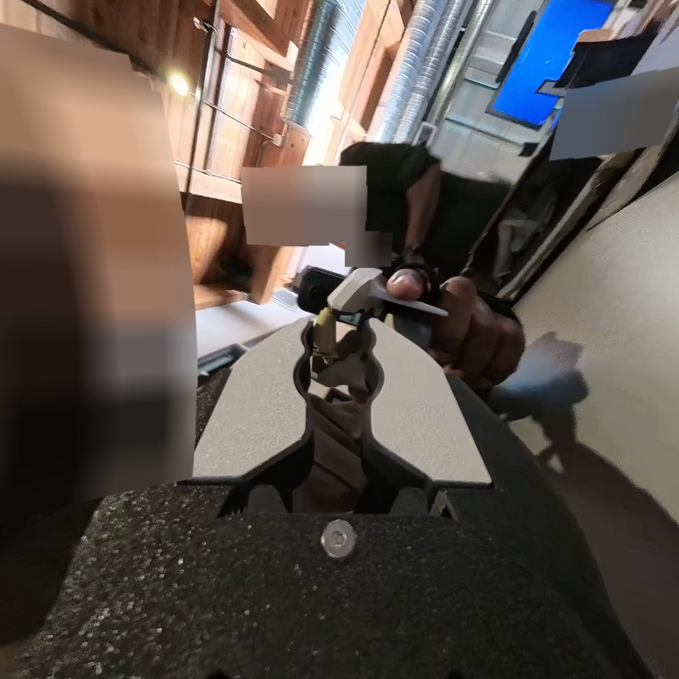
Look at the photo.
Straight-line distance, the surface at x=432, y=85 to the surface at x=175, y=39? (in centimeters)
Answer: It's about 387 cm.
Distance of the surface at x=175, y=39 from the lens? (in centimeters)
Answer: Approximately 206 cm.
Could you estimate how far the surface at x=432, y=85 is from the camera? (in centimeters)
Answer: 436 cm from the camera.
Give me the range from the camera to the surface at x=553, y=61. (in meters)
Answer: 4.30 m, roughly.
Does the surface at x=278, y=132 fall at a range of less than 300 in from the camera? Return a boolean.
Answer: True
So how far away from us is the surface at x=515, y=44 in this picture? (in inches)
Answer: Looks like 171 in.
